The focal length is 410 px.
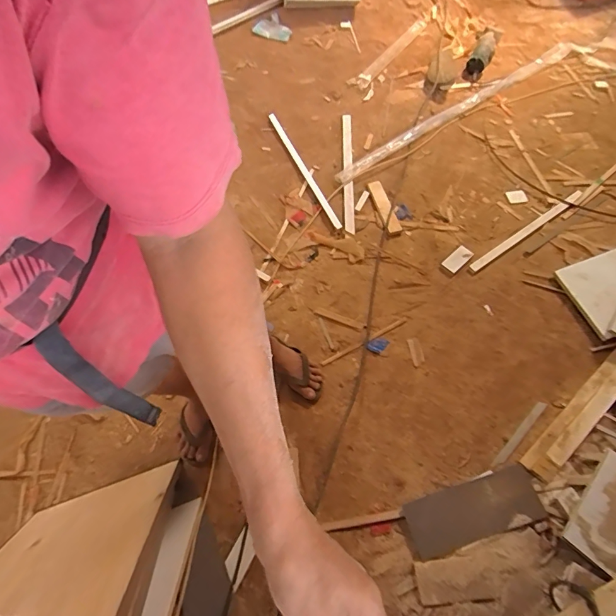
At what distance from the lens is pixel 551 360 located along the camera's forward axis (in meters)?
1.154

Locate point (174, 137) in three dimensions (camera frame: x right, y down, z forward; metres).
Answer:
(-0.069, -0.088, 0.209)

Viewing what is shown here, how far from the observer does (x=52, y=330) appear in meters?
0.336

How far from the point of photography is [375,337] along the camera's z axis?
1.199m

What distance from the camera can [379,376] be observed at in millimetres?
1153

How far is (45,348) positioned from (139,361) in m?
0.213

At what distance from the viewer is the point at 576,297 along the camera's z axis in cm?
119.1

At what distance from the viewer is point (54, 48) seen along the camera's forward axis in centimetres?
15.1

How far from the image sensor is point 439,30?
1.775 metres

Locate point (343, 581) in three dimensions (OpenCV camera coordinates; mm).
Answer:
(23, 176, 264)

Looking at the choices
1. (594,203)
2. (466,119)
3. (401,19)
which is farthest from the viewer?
(401,19)

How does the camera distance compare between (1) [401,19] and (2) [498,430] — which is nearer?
(2) [498,430]

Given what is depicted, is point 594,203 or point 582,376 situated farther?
point 594,203

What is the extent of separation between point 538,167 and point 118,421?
5.321ft

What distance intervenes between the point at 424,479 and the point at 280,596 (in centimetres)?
86.5

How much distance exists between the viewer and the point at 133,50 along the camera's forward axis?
16.8 centimetres

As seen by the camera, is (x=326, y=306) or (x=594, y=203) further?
(x=594, y=203)

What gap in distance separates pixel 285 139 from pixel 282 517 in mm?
1470

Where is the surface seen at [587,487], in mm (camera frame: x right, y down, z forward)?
(660, 423, 974)

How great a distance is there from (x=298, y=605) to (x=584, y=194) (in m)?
1.604

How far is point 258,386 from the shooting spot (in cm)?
28.3

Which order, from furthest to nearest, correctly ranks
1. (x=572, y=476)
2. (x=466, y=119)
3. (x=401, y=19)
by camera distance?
(x=401, y=19) > (x=466, y=119) > (x=572, y=476)

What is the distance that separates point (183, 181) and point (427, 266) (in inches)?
45.39
